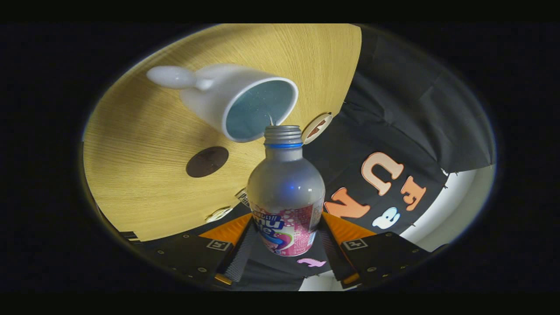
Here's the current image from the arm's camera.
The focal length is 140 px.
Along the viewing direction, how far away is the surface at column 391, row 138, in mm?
Approximately 721 mm
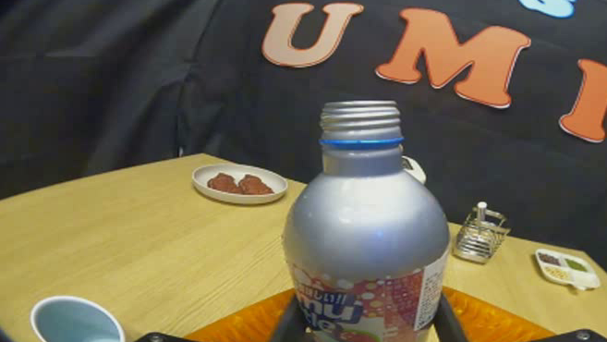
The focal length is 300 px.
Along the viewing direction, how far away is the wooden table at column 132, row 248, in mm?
Approximately 371 mm
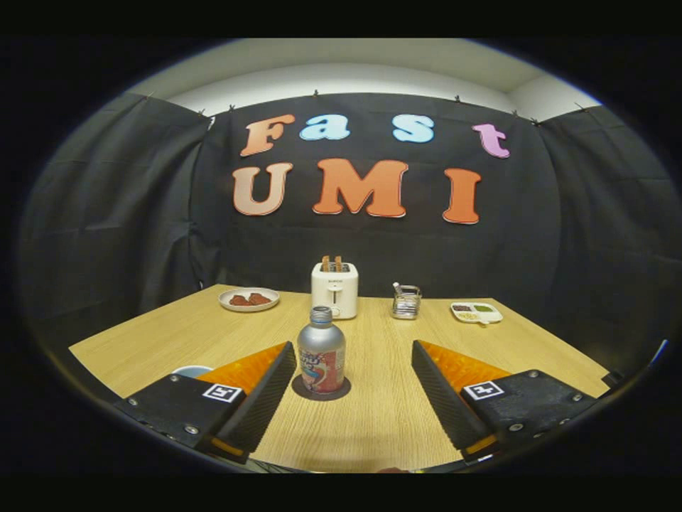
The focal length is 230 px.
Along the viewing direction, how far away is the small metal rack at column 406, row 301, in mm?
Approximately 714 mm
